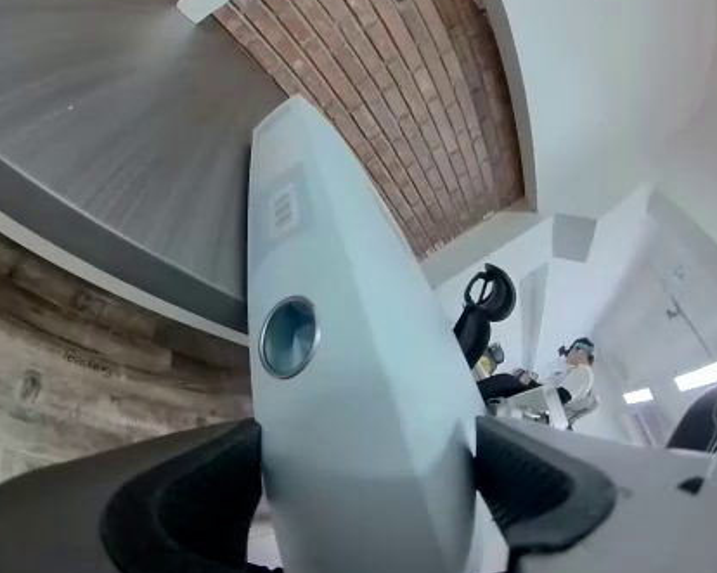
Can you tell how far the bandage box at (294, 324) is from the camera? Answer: I'd need a view that shows the bandage box, and this one doesn't.
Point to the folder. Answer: (348, 354)
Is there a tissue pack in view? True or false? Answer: false
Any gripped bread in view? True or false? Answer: false
